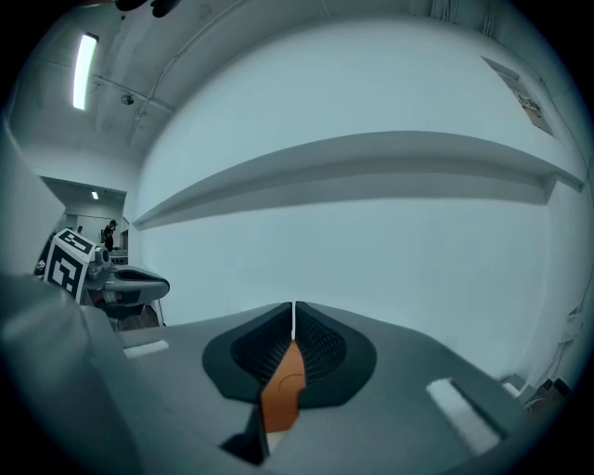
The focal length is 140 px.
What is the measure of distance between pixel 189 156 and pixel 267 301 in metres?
1.011

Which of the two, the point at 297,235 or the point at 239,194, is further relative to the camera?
the point at 239,194

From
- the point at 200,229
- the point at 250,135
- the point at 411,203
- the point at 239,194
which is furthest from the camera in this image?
the point at 200,229

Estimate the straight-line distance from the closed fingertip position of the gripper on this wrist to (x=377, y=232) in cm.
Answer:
46.3

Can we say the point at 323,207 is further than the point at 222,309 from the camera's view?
No

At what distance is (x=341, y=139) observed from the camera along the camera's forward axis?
0.370m

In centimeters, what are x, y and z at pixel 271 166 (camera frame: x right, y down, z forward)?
(-10.7, -28.4, 53.9)

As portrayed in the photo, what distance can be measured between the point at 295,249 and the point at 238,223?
1.151ft

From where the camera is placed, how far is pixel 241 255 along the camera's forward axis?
69.0 cm

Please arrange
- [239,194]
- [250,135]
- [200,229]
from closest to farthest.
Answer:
[250,135] → [239,194] → [200,229]

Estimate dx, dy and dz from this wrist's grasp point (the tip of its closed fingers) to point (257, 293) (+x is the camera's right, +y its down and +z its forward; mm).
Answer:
(-192, 237, 546)

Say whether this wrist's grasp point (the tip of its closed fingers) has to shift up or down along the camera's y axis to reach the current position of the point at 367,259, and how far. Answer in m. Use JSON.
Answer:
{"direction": "down", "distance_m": 0.034}

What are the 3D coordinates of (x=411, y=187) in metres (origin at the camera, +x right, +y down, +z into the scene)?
(0.412, -0.172, 0.411)

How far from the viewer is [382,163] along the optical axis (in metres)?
0.447

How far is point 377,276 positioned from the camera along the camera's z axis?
1.502ft

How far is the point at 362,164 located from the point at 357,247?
1.036 ft

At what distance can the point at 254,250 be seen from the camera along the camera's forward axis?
658 millimetres

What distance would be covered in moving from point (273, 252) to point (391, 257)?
1.558 ft

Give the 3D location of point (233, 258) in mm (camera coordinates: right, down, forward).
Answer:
(-346, 125, 714)

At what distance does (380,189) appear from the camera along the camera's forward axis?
0.454 m

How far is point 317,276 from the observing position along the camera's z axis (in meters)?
0.541

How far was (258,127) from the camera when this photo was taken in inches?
18.89

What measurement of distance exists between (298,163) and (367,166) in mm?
266

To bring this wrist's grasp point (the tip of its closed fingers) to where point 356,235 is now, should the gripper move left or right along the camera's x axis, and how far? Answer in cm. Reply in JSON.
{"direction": "right", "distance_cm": 22.3}

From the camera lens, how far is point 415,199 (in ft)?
1.336

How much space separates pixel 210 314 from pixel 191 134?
1.314 meters

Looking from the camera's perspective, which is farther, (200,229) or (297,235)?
(200,229)
